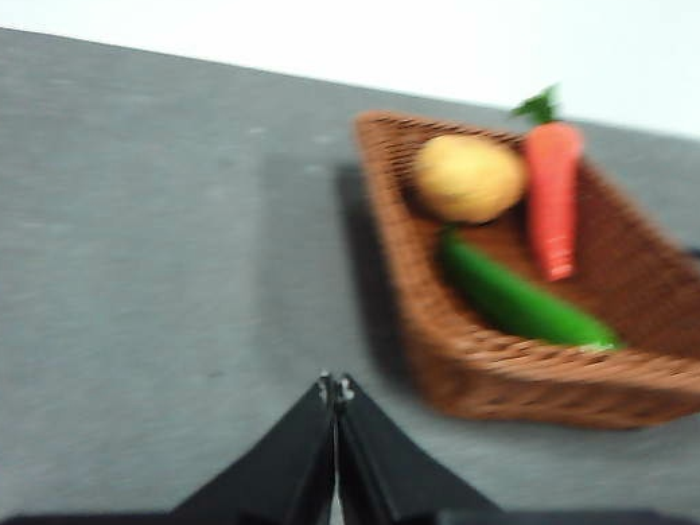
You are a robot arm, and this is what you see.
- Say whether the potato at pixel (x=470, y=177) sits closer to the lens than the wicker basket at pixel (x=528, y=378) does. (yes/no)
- No.
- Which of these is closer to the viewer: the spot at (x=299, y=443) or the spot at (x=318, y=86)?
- It looks like the spot at (x=299, y=443) is nearer.
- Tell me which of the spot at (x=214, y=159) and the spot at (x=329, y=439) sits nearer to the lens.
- The spot at (x=329, y=439), I think.
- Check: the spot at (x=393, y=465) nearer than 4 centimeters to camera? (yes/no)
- No.
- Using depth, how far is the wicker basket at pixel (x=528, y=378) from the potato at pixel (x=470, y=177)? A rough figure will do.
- Around 20 centimeters.
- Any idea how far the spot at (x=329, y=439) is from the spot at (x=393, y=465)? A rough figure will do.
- Around 2 centimeters, point to point.
